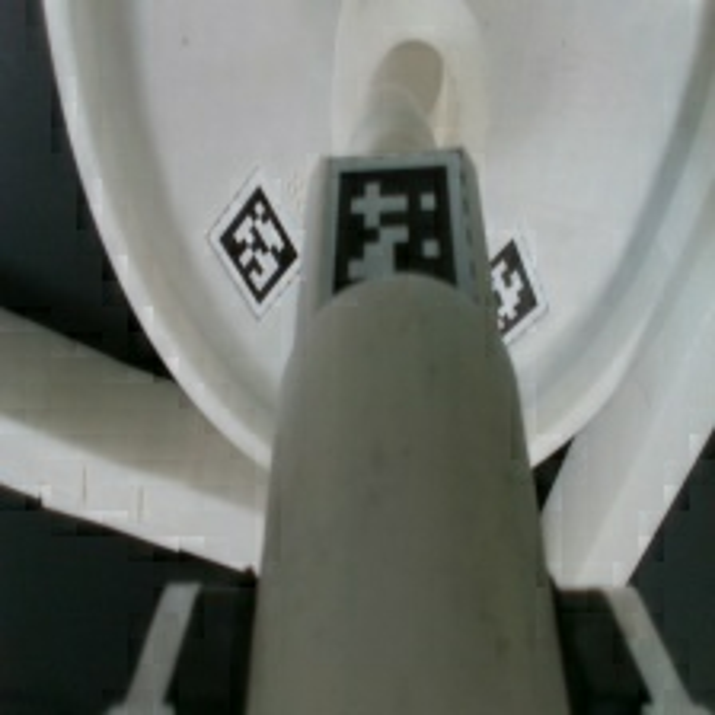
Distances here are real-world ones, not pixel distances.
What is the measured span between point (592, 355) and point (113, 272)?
17.9cm

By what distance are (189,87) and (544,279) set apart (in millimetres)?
128

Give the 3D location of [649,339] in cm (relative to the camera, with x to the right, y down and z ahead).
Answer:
(10.4, -0.2, 18.3)

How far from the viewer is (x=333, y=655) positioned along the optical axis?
0.206 feet

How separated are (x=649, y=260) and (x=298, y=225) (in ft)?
0.407

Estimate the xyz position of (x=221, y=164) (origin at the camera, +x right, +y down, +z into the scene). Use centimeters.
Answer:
(-4.7, -3.5, 16.9)

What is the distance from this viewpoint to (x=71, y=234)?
0.587 feet

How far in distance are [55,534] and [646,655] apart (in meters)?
0.246

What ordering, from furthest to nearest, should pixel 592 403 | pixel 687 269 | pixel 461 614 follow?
pixel 592 403 > pixel 687 269 > pixel 461 614

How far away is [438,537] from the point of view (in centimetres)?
6.7

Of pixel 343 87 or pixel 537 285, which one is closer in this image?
pixel 343 87

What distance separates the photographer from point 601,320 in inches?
7.44

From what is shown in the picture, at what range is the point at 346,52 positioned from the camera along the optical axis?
0.500 ft

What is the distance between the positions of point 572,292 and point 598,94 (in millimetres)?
42

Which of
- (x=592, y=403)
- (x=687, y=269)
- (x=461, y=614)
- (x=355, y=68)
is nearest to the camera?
(x=461, y=614)

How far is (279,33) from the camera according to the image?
0.154m

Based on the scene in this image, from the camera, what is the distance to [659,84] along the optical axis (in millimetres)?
160

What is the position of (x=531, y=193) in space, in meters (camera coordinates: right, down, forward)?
(0.058, -0.031, 0.173)

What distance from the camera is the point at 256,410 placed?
19.7cm

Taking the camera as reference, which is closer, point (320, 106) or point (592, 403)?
point (320, 106)

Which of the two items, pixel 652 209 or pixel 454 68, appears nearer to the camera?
pixel 454 68

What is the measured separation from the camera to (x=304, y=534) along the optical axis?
0.071 m

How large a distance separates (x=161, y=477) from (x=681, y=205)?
0.191 metres
